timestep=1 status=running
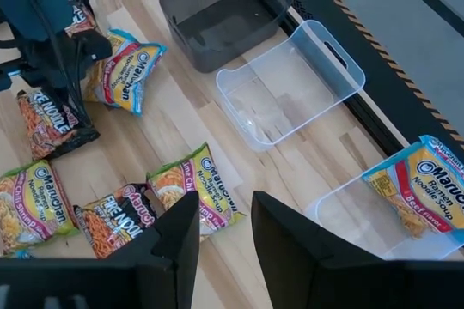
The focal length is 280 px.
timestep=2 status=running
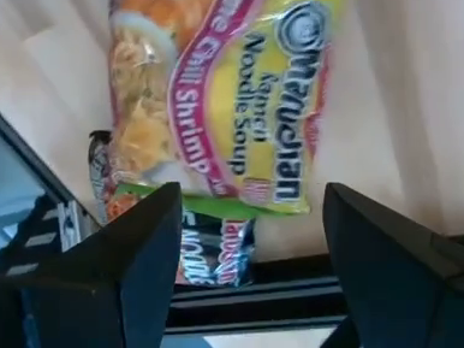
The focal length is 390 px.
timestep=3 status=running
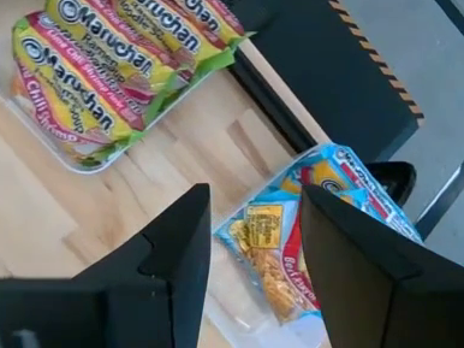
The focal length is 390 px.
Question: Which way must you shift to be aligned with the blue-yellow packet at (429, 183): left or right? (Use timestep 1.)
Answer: From what I can see, right.

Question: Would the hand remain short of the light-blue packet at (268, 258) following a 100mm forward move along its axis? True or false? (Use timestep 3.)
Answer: True.

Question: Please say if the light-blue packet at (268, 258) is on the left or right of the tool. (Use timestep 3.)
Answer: Right, judging by the image.

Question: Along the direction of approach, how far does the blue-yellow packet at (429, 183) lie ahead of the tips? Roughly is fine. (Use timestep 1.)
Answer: It's 240mm.

